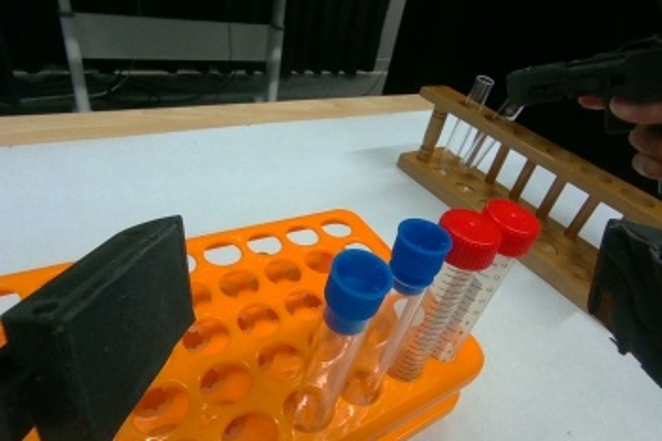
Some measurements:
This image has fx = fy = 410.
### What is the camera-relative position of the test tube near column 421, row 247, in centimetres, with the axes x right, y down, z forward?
(2.0, 0.9, 11.9)

